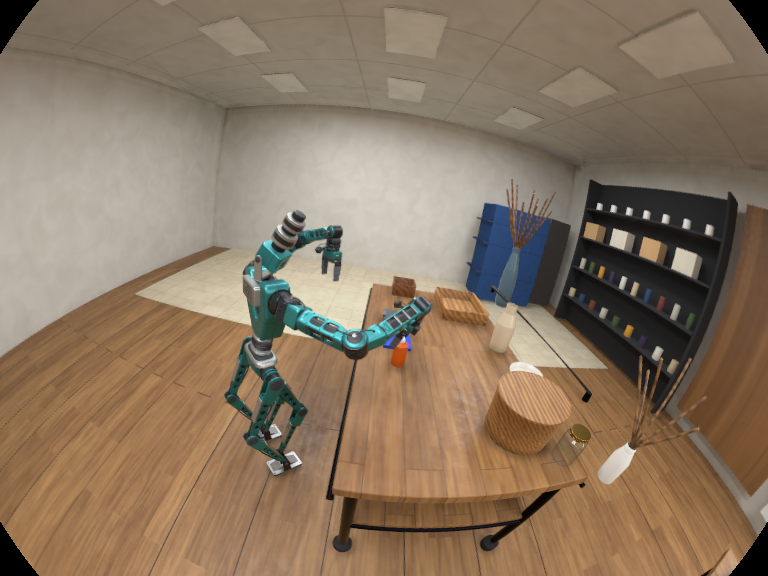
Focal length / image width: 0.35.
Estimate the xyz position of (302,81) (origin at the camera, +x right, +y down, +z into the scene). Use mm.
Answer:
(-1327, -3362, 3376)

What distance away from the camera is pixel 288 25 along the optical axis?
172.8 centimetres

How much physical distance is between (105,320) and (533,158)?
7985 mm

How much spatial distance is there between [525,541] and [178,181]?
6.726 m

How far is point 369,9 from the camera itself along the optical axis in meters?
1.495

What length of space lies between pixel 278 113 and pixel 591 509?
750.0cm

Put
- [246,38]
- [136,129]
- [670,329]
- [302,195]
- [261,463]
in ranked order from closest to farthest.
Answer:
[261,463] < [246,38] < [670,329] < [136,129] < [302,195]

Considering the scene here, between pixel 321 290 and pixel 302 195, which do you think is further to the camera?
pixel 302 195

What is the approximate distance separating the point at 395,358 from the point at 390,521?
0.756 m

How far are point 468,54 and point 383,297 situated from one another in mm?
2734

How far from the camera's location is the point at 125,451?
968 millimetres

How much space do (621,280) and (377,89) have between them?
4.903 meters

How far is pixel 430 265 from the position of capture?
575.4 cm

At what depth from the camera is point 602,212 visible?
136.45 inches

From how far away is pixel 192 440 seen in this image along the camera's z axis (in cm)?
131.6

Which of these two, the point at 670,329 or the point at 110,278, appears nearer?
the point at 670,329

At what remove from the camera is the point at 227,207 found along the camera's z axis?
17.721 feet

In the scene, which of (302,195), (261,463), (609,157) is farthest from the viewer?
(302,195)

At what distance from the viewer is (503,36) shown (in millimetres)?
1529

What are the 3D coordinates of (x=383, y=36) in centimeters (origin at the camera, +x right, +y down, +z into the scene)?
(-0.5, -263.3, 197.0)

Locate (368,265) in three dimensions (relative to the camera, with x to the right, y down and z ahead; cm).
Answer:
(-33.3, -48.3, 579.5)

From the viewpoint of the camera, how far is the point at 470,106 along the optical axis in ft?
11.796

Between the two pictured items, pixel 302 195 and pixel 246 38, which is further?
pixel 302 195
